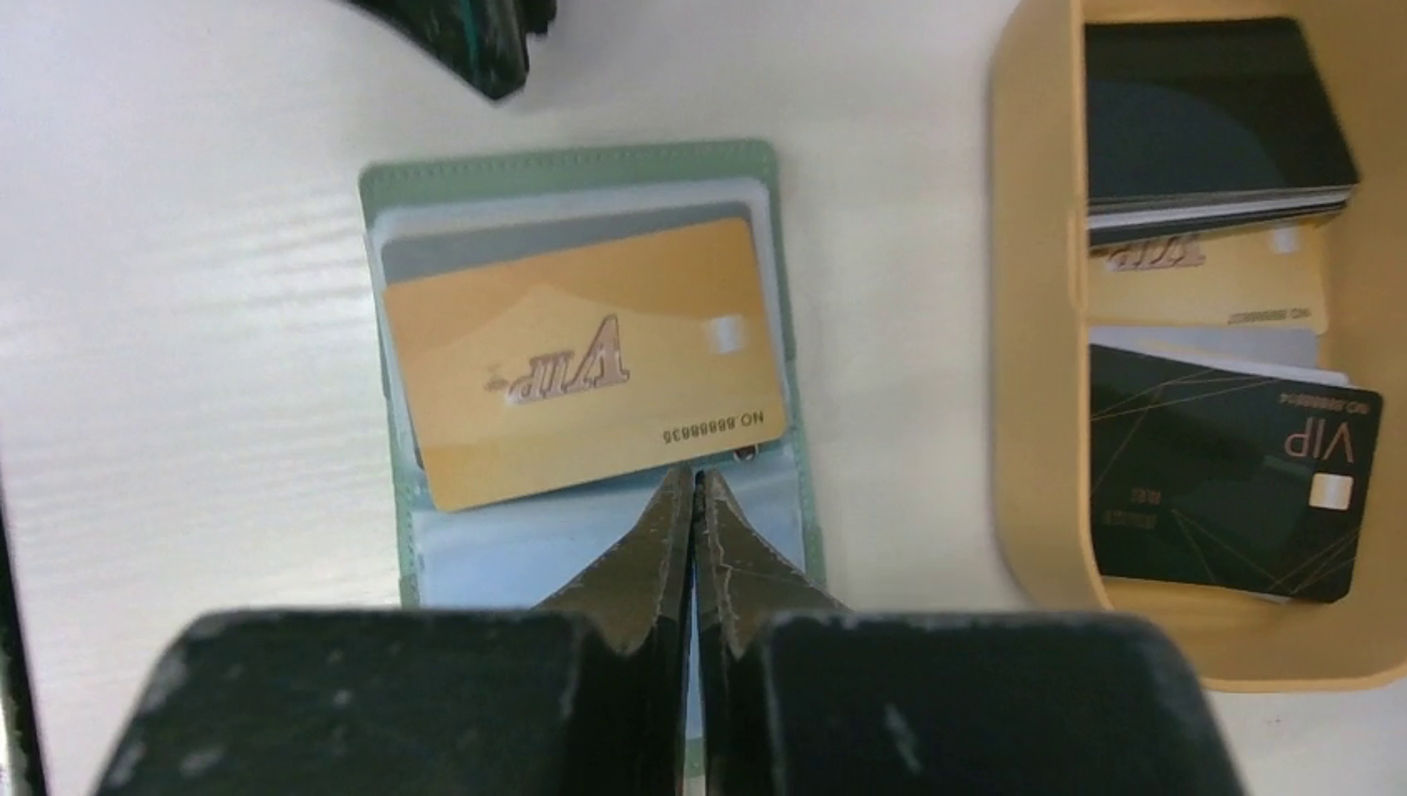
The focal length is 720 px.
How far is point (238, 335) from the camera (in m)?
0.17
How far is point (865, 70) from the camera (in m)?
0.20
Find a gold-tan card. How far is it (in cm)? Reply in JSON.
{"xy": [588, 357], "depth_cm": 16.8}
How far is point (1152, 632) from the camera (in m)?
0.03
